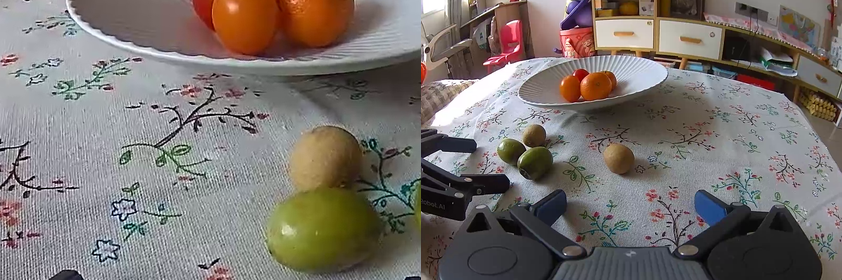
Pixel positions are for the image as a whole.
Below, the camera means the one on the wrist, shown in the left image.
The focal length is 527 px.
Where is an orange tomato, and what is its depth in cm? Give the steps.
Location: (245, 16)
Edges: (211, 16), (280, 16)
Apparent size = 280 − 211 = 69 px
True size ≈ 3.2 cm
Depth = focal length × true size ÷ apparent size = 527 × 3.2 ÷ 69 = 24.4 cm
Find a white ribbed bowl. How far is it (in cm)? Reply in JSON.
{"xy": [131, 11], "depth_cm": 25.1}
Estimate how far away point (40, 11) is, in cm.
31.0
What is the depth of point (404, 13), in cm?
25.8
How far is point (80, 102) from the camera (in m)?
0.223
